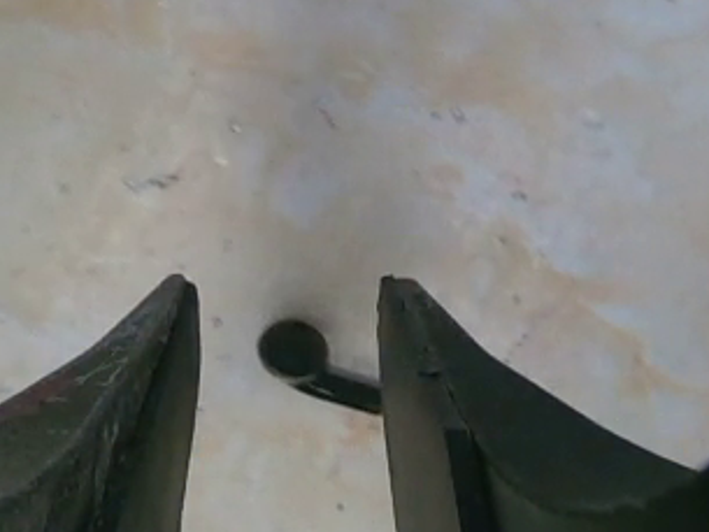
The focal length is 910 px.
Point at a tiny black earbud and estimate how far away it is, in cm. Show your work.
Pixel: (294, 347)
Endpoints: (267, 328), (359, 410)
Span in pixels = √((359 − 267)² + (410 − 328)²) = 123 px
Physical span ≈ 2.8 cm
Depth = focal length × physical span / span in pixels = 910 × 2.8 / 123 = 20.7 cm
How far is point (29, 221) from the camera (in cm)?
20.0
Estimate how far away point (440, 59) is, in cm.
19.0
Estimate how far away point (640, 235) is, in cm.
19.6
